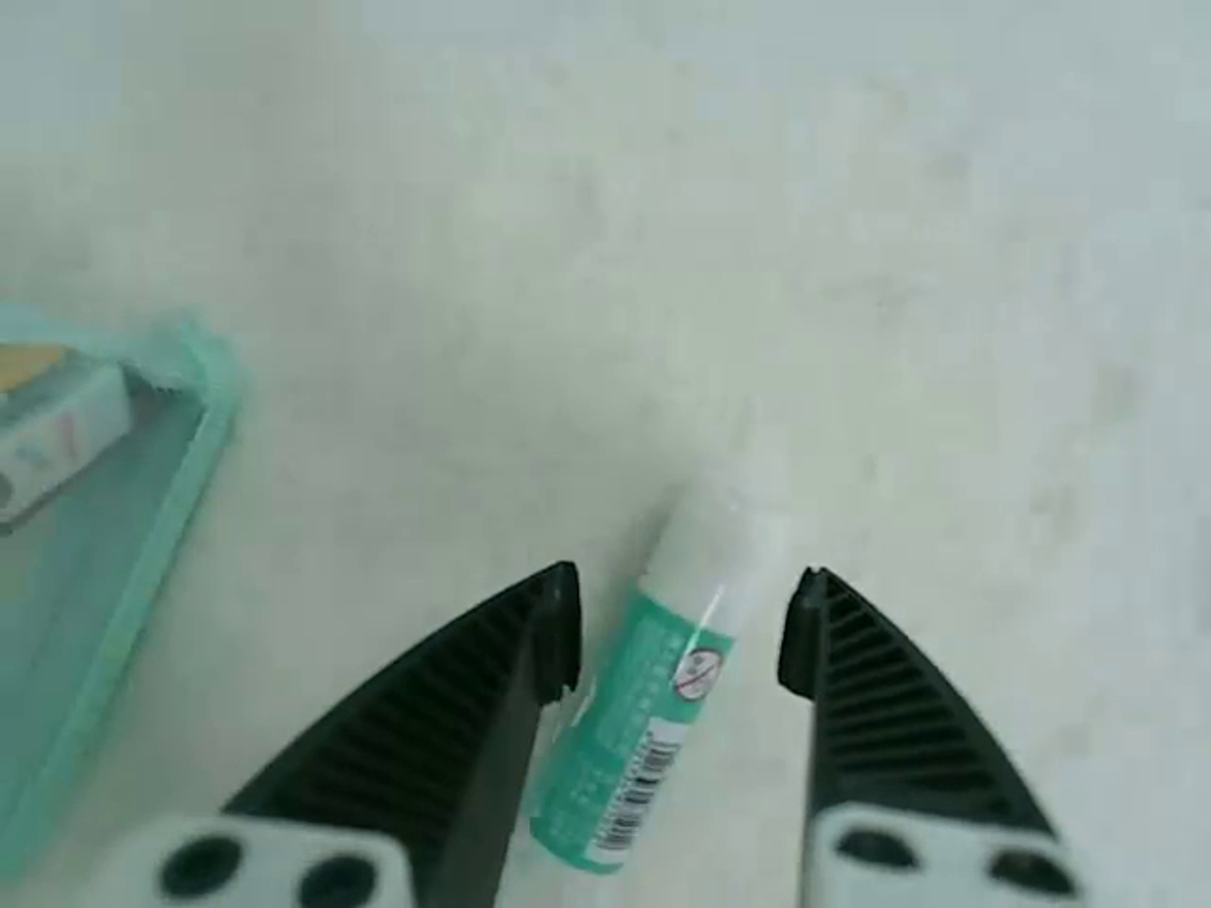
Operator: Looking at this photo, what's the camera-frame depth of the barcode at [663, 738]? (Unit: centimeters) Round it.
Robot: 16 centimeters
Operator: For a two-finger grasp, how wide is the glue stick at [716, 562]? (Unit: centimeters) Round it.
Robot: 2 centimeters
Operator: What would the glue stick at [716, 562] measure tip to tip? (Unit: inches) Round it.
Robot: 3 inches
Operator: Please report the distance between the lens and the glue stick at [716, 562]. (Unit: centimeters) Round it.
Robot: 16 centimeters
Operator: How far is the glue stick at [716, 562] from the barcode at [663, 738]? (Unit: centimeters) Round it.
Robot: 3 centimeters
